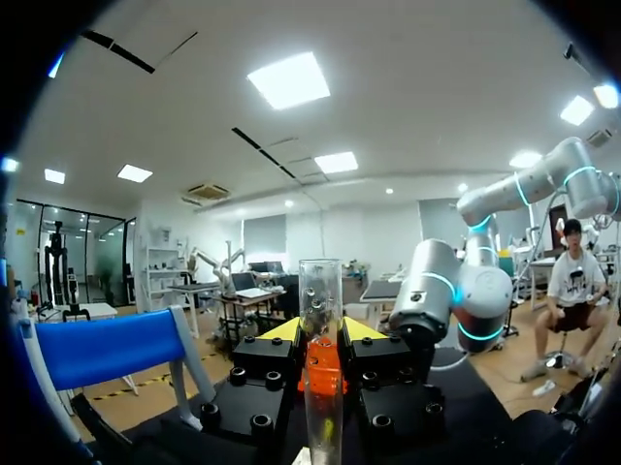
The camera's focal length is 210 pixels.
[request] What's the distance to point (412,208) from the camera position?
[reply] Point (412,208) appears at a camera distance of 486 cm.
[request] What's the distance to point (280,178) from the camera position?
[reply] Point (280,178) appears at a camera distance of 363 cm.
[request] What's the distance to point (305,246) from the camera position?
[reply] Point (305,246) appears at a camera distance of 557 cm.
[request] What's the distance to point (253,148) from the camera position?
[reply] Point (253,148) appears at a camera distance of 251 cm.
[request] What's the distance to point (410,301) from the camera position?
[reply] Point (410,301) appears at a camera distance of 27 cm.
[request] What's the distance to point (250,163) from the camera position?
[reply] Point (250,163) appears at a camera distance of 291 cm.
